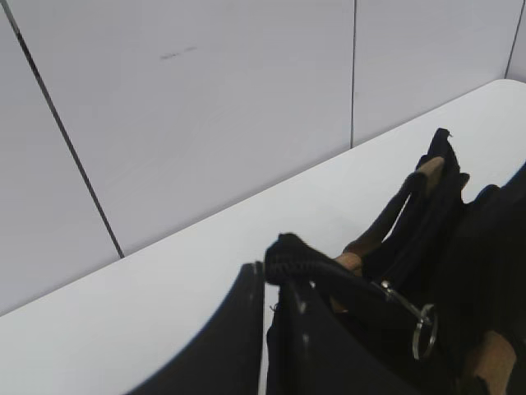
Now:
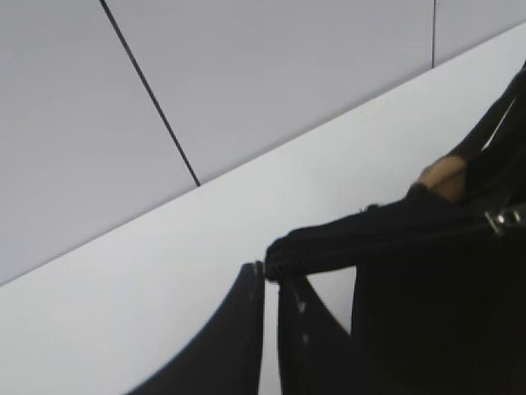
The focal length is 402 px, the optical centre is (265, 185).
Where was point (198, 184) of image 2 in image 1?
[122, 256]
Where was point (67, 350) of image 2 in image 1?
out of view
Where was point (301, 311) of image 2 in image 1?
on the gripper
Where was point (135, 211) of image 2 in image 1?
[50, 285]
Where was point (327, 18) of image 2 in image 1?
[256, 103]
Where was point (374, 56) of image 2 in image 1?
[299, 136]
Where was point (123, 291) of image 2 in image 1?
[30, 378]
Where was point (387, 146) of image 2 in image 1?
[310, 221]
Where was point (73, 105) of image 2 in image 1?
out of view
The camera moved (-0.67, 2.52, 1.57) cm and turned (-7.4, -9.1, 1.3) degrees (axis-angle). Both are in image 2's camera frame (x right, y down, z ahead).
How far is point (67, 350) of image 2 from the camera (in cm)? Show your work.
Match in image 1: out of view, so can't triangulate
Depth ≈ 41.3 cm
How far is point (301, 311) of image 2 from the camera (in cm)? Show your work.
Match in image 1: it moves with the camera, so can't triangulate
Depth ≈ 8.9 cm
